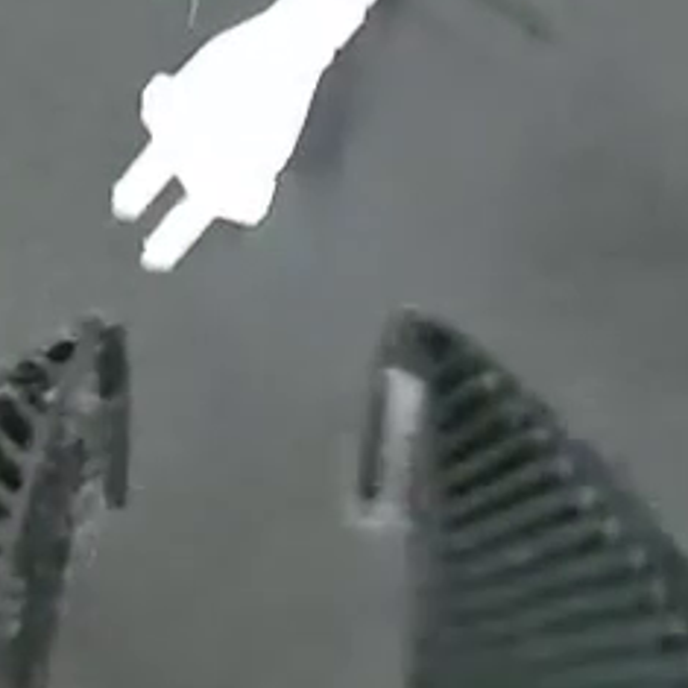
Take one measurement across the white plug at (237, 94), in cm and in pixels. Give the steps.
Physical size ≈ 2.1 cm
Opposite edges: (182, 66), (302, 128)
Size in the image = √((302 - 182)² + (128 - 66)²) = 135 px
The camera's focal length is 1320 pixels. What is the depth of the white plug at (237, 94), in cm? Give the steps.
Depth = focal length · physical size / size in the image = 1320 · 2.1 / 135 = 20.5 cm
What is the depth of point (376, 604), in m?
0.250
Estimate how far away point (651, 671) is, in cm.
8.7
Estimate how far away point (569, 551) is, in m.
0.098
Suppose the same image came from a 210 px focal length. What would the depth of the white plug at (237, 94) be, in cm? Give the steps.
Depth = focal length · physical size / size in the image = 210 · 2.1 / 135 = 3.3 cm
